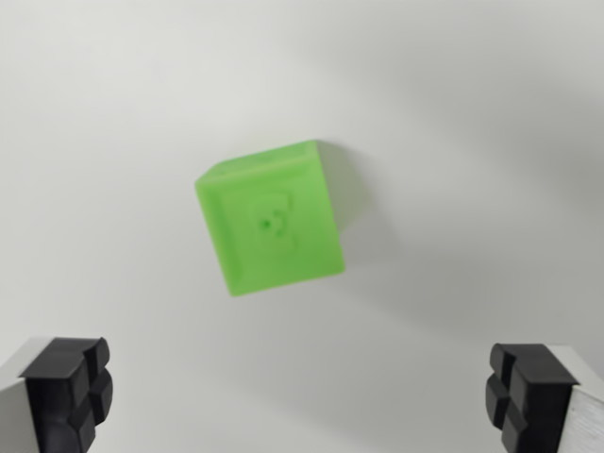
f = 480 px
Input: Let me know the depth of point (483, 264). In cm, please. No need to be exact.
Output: 27 cm, roughly.
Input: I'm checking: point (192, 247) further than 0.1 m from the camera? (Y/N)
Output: Y
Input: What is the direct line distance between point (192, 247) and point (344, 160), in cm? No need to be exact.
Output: Somewhere around 10 cm.
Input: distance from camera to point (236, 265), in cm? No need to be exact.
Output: Maybe 21 cm.
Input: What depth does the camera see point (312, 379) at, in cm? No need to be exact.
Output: 28 cm.
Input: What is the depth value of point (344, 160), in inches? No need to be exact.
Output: Approximately 10 in.
